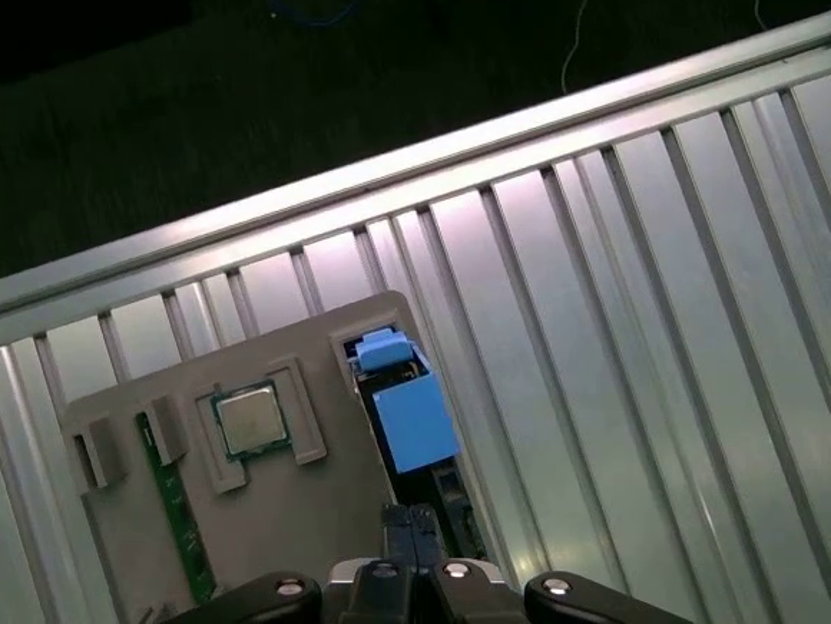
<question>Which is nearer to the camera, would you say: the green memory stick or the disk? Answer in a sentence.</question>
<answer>Comparing how far the green memory stick and the disk are from the camera, the nearer is the disk.</answer>
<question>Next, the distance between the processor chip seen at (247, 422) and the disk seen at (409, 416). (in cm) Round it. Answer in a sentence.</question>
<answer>In the real scene, the processor chip and the disk are separated by 16 centimeters, point to point.</answer>
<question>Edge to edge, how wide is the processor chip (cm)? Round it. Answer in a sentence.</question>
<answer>Measured across, the processor chip comes to 3 centimeters.</answer>
